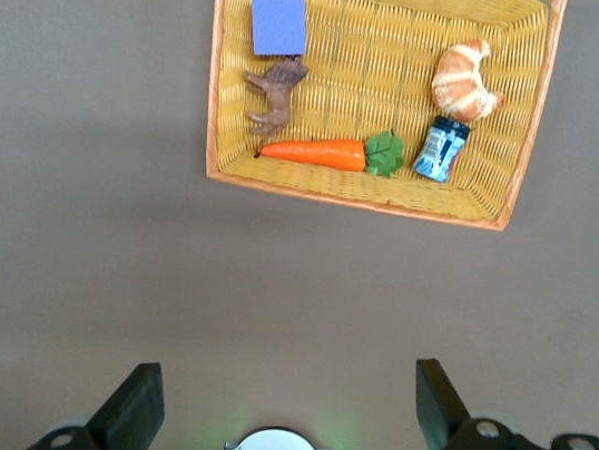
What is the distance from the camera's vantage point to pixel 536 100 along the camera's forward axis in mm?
494

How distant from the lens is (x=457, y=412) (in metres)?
0.114

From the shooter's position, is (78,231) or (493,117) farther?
(78,231)

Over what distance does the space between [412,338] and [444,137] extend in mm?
312

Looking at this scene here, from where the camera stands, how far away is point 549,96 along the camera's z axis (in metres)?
0.546

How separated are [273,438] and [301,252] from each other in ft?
1.082

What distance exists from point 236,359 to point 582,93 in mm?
624

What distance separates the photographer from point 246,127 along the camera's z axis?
0.572 meters

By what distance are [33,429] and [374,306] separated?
604 millimetres

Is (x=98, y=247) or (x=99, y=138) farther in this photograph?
(x=98, y=247)

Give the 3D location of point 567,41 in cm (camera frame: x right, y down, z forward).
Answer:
(34.4, -23.5, 52.4)

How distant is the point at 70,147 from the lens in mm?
602

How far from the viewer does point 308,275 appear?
0.637 meters

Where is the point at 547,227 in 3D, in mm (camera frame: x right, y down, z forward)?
(355, 4, 597)

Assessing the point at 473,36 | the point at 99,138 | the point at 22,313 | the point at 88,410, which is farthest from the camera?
the point at 88,410

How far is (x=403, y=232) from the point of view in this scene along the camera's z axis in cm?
61.0

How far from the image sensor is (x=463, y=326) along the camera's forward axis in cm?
64.9

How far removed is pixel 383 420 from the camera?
705 millimetres

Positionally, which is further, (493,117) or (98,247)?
(98,247)

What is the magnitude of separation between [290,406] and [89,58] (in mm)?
589

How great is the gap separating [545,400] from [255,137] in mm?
614

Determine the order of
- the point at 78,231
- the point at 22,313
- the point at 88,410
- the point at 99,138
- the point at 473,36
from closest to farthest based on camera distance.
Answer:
the point at 473,36
the point at 99,138
the point at 78,231
the point at 22,313
the point at 88,410

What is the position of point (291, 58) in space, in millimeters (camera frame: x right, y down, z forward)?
(-10, -206, 525)
